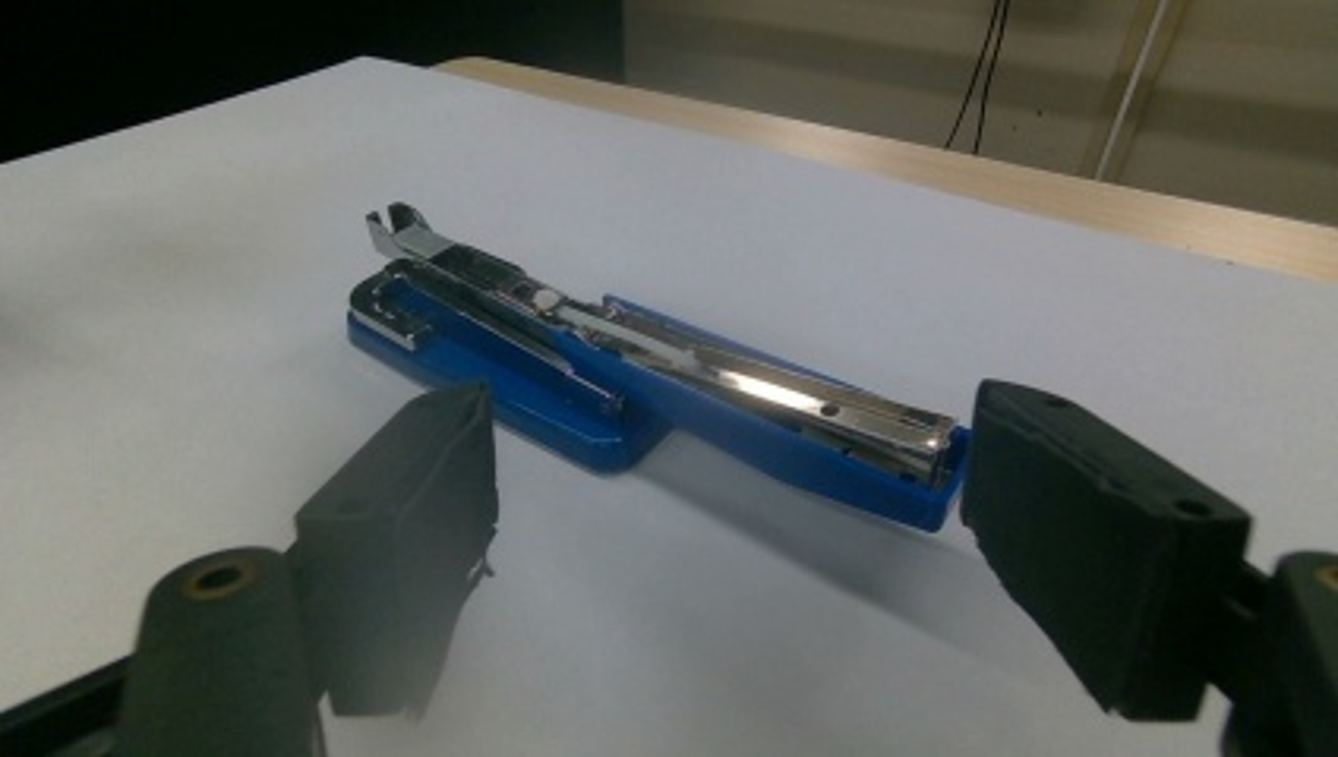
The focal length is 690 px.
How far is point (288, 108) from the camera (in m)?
0.46
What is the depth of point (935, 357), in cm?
22.9
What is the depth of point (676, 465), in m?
0.20
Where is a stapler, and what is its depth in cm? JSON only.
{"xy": [632, 370], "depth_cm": 18.3}
